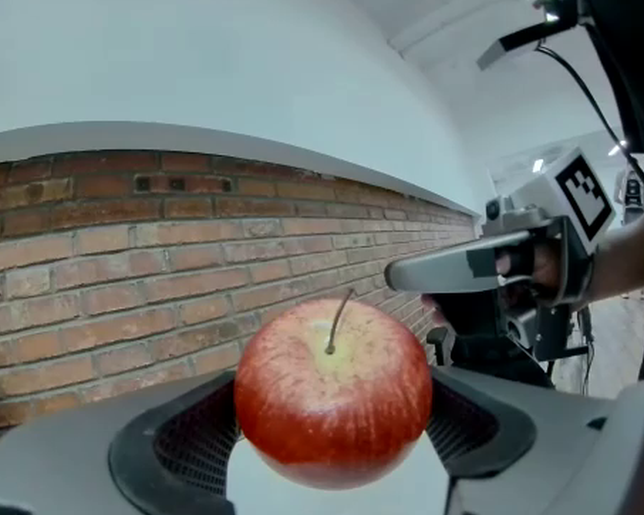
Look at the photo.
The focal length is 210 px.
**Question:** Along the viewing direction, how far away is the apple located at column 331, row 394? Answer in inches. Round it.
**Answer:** 2 inches

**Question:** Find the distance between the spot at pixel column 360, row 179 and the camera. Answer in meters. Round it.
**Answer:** 0.78 meters

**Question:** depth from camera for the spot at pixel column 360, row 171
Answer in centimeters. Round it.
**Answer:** 69 centimeters

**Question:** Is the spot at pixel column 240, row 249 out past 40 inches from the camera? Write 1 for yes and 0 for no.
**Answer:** 0

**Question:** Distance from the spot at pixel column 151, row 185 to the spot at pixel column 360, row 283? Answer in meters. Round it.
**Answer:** 0.68 meters

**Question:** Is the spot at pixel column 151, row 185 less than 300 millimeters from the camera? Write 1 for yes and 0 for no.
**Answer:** 0

